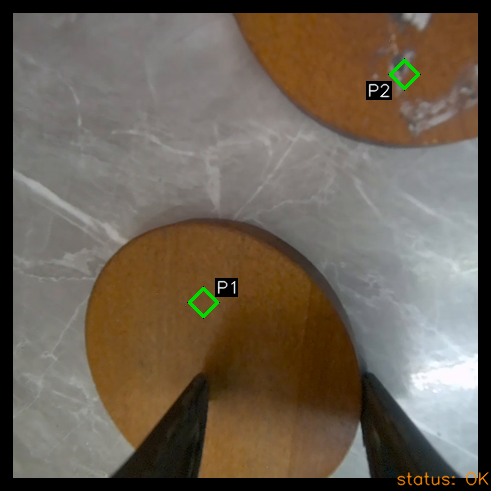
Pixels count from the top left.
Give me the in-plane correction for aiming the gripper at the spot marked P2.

Right: 3.0 centimeters / up: 9.3 centimeters

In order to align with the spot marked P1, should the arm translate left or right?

Left

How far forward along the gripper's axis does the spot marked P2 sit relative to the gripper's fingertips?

1.2 centimeters

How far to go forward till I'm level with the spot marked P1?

1.0 centimeters

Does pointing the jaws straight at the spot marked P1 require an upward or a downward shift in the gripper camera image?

Up

